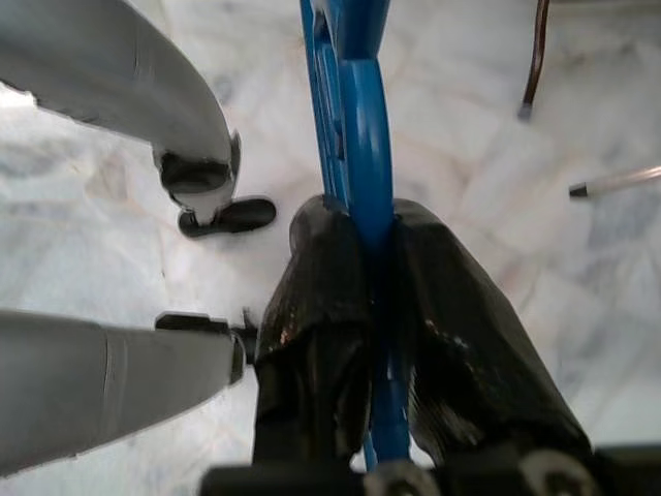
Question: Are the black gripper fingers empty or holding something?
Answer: Holding something

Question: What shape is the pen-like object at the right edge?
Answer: Long, thin and straight

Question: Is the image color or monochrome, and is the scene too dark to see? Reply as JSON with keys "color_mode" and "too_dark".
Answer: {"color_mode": "color", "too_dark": false}

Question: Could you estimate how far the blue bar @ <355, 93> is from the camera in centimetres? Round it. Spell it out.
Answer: seven centimetres

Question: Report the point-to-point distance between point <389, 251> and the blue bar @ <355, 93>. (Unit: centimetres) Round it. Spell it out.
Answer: three centimetres

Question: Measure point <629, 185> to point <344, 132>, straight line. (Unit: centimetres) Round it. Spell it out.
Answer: ninety-eight centimetres

